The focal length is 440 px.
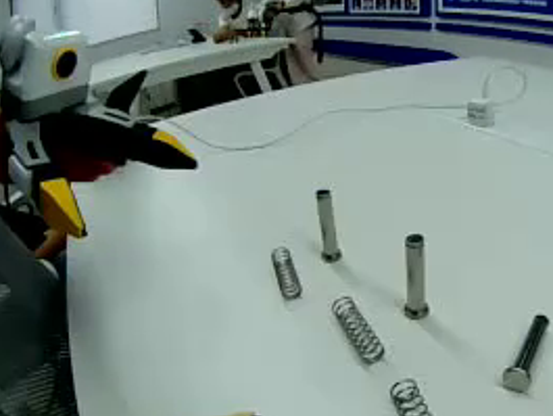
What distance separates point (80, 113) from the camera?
36.4 centimetres

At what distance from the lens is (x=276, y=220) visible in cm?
42.8

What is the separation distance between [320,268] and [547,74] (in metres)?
0.966

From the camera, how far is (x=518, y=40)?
2.215 metres

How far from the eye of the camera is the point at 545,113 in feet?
2.081

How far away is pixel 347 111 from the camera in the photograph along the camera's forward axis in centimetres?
74.7

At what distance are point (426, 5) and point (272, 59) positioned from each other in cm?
125.2

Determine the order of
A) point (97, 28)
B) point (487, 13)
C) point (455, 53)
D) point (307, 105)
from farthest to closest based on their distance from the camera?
point (97, 28) → point (455, 53) → point (487, 13) → point (307, 105)

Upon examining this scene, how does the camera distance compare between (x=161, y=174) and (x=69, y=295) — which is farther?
(x=161, y=174)

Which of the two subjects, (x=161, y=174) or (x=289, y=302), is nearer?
(x=289, y=302)

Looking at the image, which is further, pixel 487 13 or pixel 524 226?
pixel 487 13

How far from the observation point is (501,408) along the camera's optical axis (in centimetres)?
19.2

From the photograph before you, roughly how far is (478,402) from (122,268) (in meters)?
0.323

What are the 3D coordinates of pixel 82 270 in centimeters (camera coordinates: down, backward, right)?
(5.8, -40.6, -19.8)

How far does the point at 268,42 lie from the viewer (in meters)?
2.295

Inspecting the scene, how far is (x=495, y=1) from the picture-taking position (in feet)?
7.428

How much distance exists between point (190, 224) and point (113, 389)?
0.707 feet

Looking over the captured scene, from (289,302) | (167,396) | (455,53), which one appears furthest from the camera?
(455,53)

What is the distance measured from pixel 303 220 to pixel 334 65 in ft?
13.733

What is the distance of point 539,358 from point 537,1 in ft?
8.308

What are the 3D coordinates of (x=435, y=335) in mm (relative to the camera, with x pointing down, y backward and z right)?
(81, -254, 96)

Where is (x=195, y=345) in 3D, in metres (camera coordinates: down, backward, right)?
(0.091, -0.289, -0.060)

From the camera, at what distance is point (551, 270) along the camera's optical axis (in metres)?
0.280
